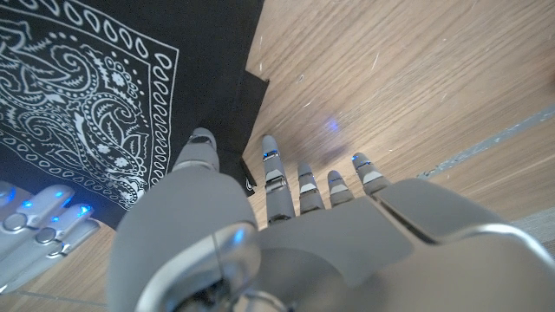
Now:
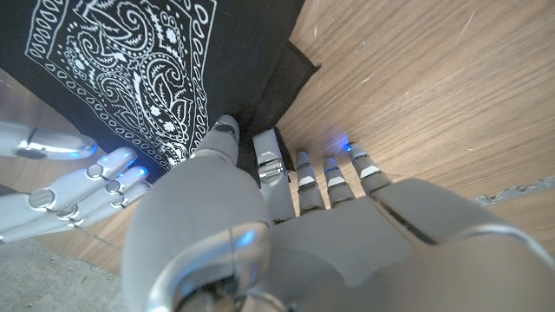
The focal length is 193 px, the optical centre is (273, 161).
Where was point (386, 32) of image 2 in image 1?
[319, 67]
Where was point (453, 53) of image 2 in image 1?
[369, 82]
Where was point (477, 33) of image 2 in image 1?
[382, 67]
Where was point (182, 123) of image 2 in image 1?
[137, 157]
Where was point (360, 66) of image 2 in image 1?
[301, 93]
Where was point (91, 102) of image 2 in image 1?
[11, 143]
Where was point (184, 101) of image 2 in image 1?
[137, 136]
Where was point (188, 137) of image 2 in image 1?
[146, 169]
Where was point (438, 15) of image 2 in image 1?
[355, 54]
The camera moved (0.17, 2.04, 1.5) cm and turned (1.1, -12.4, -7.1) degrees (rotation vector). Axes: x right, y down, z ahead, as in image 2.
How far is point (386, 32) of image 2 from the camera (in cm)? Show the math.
Match in image 1: (319, 67)
Lens distortion: small, but non-square pixels can throw off triangulation
Depth ≈ 13.2 cm
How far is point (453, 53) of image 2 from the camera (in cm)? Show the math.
Match in image 1: (369, 82)
Lens distortion: small, but non-square pixels can throw off triangulation
Depth ≈ 13.3 cm
